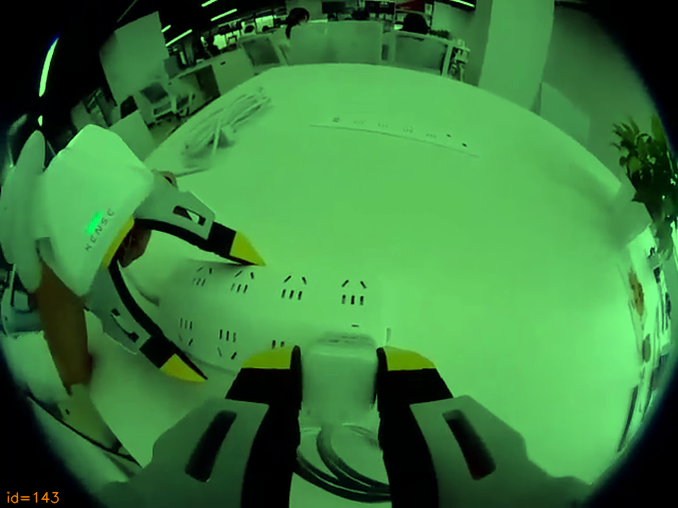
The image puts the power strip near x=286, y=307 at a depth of 16 centimetres.
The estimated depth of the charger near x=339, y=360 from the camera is 9 centimetres.
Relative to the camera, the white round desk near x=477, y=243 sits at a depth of 21 centimetres.
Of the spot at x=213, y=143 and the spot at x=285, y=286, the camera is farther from the spot at x=213, y=143.
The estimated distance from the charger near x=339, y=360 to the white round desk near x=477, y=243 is 20 centimetres.
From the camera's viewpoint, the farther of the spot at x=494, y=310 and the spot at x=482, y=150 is the spot at x=482, y=150.
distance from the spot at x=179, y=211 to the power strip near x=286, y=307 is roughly 11 centimetres
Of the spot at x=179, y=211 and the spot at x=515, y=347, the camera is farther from the spot at x=515, y=347.
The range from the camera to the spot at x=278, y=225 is 23 centimetres.
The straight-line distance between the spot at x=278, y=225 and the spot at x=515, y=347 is 27 centimetres.
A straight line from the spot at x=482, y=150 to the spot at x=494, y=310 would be 29 centimetres long.
